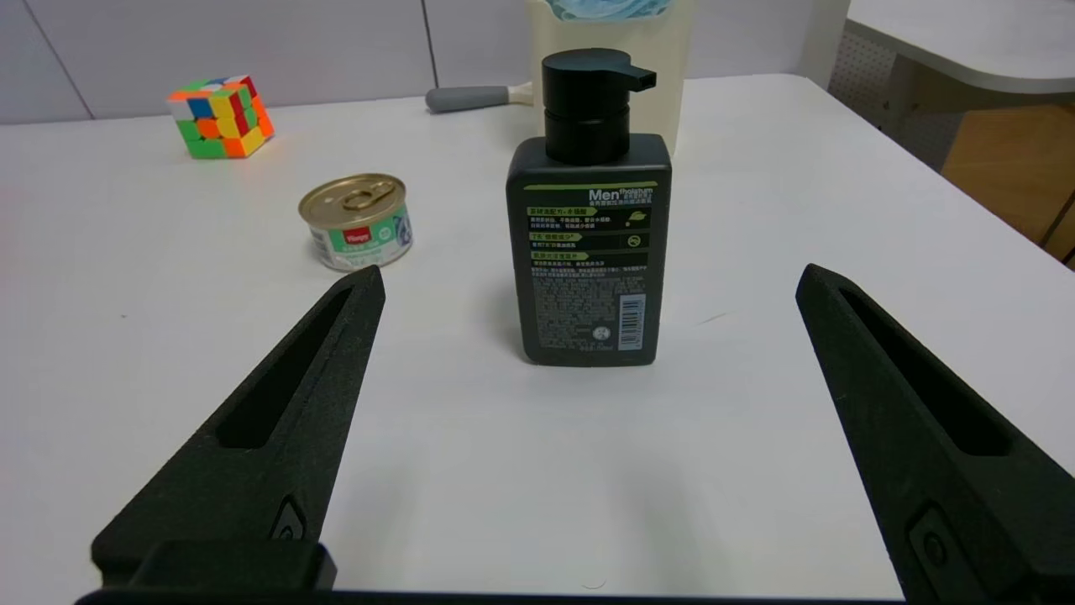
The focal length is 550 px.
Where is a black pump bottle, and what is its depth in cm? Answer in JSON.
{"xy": [591, 170], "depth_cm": 19.9}
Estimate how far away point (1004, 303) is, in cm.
28.2
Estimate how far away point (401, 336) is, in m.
0.288
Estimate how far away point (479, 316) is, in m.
0.297
